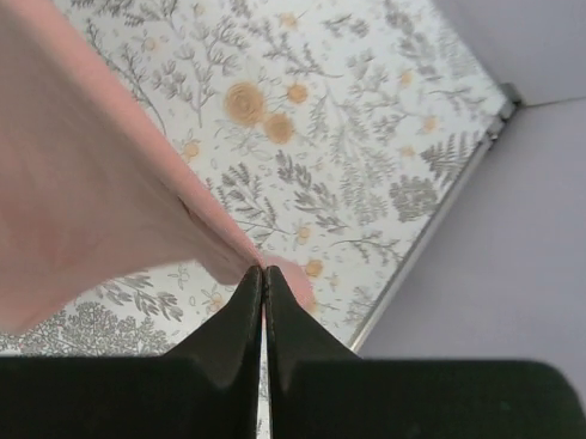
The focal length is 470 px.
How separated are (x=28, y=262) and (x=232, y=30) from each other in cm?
26.0

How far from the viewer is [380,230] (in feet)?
1.684

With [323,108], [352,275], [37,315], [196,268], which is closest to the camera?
[37,315]

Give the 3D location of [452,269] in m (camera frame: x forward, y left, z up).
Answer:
(0.527, -0.175, -0.055)

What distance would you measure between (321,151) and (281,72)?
8.6 cm

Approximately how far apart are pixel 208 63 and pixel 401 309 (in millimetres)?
336

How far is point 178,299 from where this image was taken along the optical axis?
16.46 inches

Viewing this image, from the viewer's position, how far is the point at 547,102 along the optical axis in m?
0.578

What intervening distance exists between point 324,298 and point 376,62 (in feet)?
0.820

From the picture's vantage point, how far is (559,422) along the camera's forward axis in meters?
0.032

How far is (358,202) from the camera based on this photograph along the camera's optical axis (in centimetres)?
49.6

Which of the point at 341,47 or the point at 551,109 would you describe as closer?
the point at 341,47

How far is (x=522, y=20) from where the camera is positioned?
504 millimetres

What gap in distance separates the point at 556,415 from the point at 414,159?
1.680ft

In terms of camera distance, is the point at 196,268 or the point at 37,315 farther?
the point at 196,268

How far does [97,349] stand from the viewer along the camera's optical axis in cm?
39.0

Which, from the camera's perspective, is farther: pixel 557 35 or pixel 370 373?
pixel 557 35

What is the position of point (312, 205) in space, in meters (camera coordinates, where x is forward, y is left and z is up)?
(0.472, -0.019, 0.014)

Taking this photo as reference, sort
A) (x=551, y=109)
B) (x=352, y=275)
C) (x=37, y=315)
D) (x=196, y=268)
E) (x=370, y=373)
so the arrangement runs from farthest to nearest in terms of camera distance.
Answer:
(x=551, y=109) → (x=352, y=275) → (x=196, y=268) → (x=37, y=315) → (x=370, y=373)

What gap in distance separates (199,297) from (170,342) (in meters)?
0.048

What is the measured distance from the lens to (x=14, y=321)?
1.156 feet

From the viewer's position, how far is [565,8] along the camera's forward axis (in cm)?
46.6

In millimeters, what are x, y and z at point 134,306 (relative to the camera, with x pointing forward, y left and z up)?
(401, 138, -76)
